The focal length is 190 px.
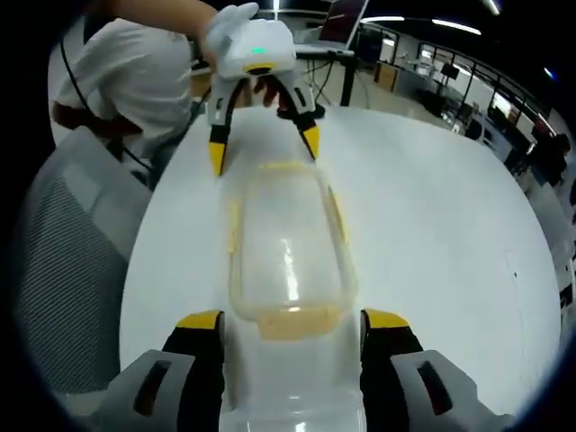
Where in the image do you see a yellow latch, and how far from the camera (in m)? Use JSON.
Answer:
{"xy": [297, 322], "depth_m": 0.140}

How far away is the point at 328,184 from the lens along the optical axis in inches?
9.17

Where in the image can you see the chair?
[68, 270]

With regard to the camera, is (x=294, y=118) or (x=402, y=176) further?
(x=402, y=176)

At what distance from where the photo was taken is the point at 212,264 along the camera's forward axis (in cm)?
16.9

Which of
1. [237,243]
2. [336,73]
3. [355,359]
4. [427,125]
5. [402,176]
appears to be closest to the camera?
[355,359]

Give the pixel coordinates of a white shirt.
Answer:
[134,76]

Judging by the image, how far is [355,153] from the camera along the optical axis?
28.0cm

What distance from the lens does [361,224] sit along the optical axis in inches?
7.85

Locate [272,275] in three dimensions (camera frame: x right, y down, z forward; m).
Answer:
(-0.016, 0.048, 0.164)

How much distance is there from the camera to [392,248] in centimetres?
18.2

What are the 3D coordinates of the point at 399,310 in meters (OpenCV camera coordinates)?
(0.101, 0.082, 0.143)

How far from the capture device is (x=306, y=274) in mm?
166

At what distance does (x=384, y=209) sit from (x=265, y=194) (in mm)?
146

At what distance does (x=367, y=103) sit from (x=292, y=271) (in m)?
3.148

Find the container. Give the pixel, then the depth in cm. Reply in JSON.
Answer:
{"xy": [287, 251], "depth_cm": 17.9}

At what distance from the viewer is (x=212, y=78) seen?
0.160m

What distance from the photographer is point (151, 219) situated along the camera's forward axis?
0.647 feet

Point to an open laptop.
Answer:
(346,13)

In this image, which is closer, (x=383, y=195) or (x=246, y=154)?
(x=383, y=195)

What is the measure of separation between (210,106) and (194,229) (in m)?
0.144

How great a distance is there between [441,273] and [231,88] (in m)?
0.318
